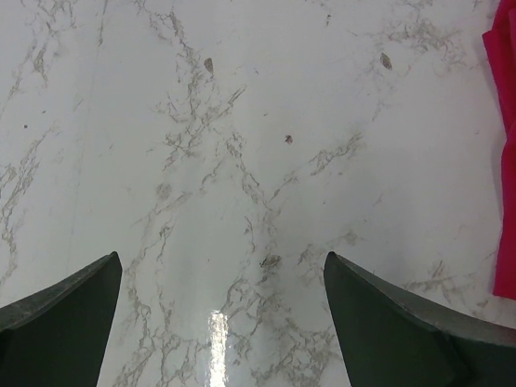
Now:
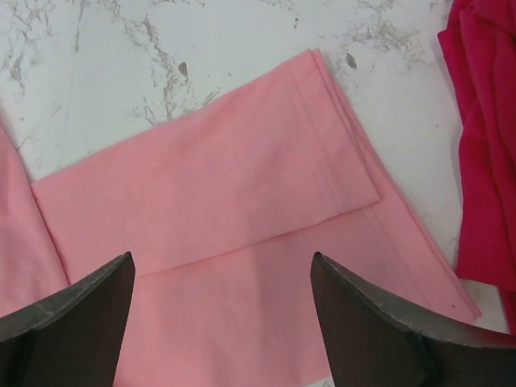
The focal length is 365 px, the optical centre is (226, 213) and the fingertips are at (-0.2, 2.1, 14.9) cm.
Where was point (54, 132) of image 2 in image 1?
[76, 126]
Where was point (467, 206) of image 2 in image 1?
[507, 220]
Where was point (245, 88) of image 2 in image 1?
[274, 87]
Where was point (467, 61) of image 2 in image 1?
[514, 65]
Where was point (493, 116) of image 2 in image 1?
out of view
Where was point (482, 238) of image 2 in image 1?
out of view
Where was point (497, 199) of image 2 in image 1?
out of view
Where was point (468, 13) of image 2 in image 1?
out of view
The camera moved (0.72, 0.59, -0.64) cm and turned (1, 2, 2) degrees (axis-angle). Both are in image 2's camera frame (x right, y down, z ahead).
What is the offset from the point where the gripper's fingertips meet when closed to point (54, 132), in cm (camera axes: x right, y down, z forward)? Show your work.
Match in image 1: (76, 126)
Lens distortion: small
Corrected for the turn = (76, 126) rotated by (-1, -2, -2) degrees = (59, 137)
Shift in x = 59 - 54 = 5 px, too small to triangulate
Depth by eye ~ 31.8 cm
Right of the camera ~ -15.1 cm
Down from the camera ~ -7.2 cm
From the fingertips = (right, down, depth) - fingertips = (-15.1, -7.2, 31.8) - (-0.2, 2.1, 14.9) = (-14.9, -9.3, 16.9) cm
Would closing now pinch that exact spot? no
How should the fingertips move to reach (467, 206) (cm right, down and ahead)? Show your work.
Match in image 1: (507, 220)
Lens distortion: small, but the parallax is too slight for a reliable depth
Depth by eye ~ 19.6 cm
Right of the camera ~ 13.1 cm
Down from the camera ~ -0.4 cm
From the fingertips = (right, down, depth) - fingertips = (13.1, -0.4, 19.6) - (-0.2, 2.1, 14.9) = (13.3, -2.5, 4.7) cm
Would closing now pinch that exact spot? no
